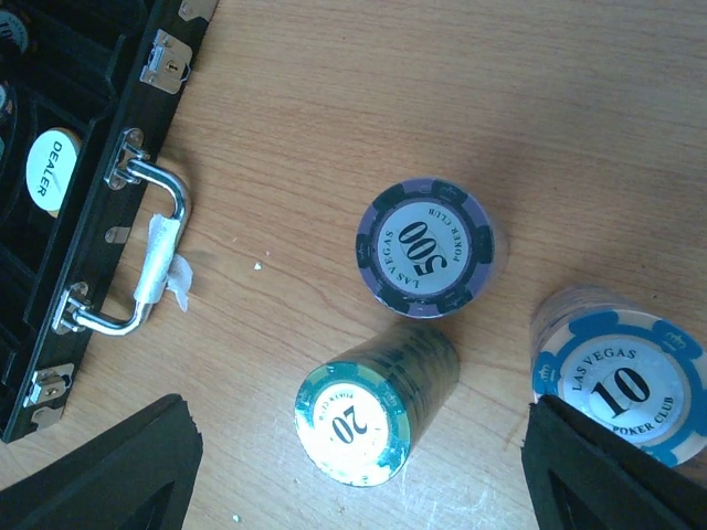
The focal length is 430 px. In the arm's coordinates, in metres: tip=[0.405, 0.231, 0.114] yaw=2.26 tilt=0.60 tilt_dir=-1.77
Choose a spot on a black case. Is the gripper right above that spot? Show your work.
Black case: pixel (99, 52)
Where the gripper would land: (420, 369)
Error right in the picture ≈ -0.197 m
Error up in the picture ≈ 0.156 m
Picture right, in the arm's axes = (cos(yaw), sin(yaw)) = (cos(2.26), sin(2.26)) = (-0.636, 0.772)
Picture up, in the arm's axes = (-sin(yaw), cos(yaw)) = (-0.772, -0.636)
Move = error right · picture right + error up · picture up = -0.197 · (-0.636, 0.772) + 0.156 · (-0.772, -0.636) = (0.005, -0.251) m
New position = tip + move = (0.405, 0.231) + (0.005, -0.251) = (0.410, -0.020) m
Length of the move = √(0.005² + (-0.251)²) = 0.251 m
Lined up (within 0.02 m)? 0.251 ≥ 0.02, so no
